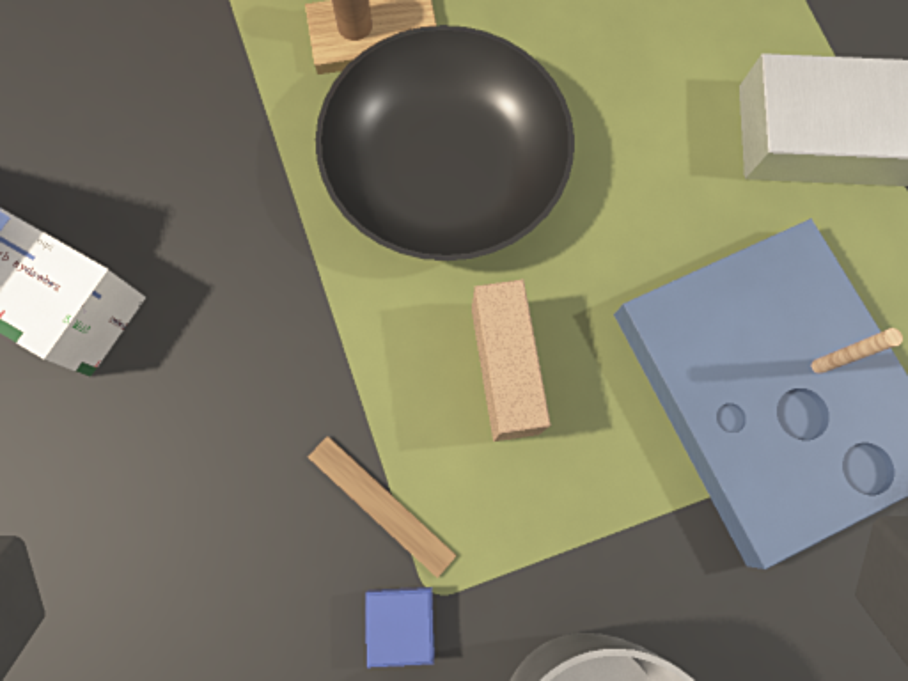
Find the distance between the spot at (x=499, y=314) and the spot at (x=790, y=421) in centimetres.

15

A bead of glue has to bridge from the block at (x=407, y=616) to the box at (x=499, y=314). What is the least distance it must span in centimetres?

7

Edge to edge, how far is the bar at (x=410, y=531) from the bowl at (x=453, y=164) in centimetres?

10

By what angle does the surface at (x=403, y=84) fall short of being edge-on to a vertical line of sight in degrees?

54

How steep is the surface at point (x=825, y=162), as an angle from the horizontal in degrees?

88

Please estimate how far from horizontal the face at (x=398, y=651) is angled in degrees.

0

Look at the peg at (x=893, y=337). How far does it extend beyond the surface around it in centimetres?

6

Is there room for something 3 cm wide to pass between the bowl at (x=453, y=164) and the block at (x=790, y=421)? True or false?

True

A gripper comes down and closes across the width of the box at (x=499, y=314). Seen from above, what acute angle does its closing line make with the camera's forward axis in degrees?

81

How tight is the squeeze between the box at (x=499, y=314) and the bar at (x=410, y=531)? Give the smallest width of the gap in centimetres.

5

